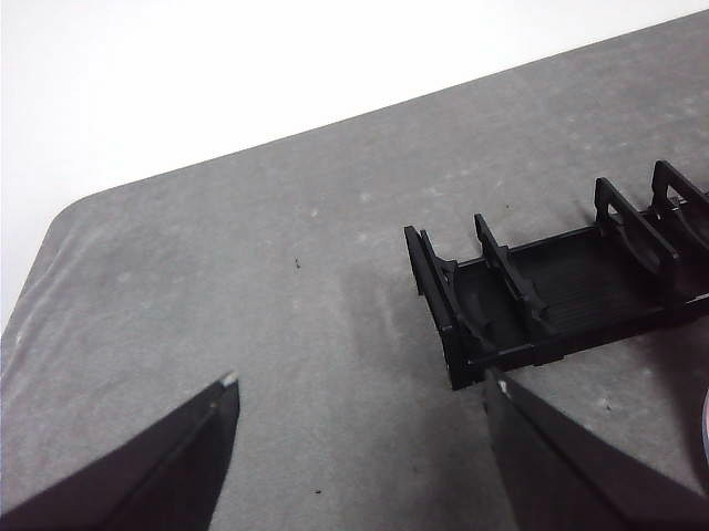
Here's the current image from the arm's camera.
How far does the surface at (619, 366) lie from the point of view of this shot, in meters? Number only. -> 0.384
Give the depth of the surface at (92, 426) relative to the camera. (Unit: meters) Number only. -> 0.454
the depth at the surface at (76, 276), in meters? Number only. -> 0.617
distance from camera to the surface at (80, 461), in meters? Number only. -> 0.430
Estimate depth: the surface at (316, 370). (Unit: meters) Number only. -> 0.443
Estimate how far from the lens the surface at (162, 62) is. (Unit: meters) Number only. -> 0.658
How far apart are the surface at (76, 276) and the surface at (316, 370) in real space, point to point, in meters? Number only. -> 0.363
